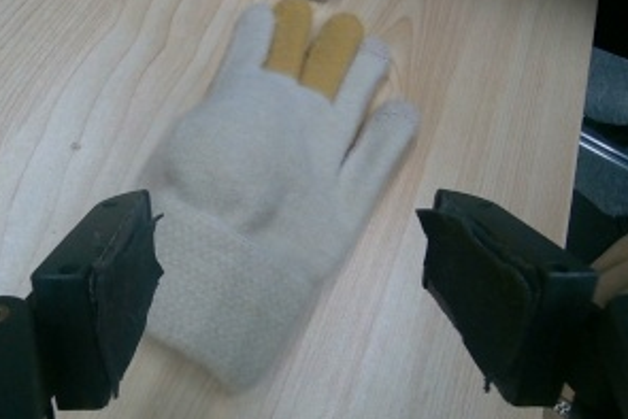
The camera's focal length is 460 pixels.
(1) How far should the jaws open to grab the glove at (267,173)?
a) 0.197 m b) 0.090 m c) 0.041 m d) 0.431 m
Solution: b) 0.090 m
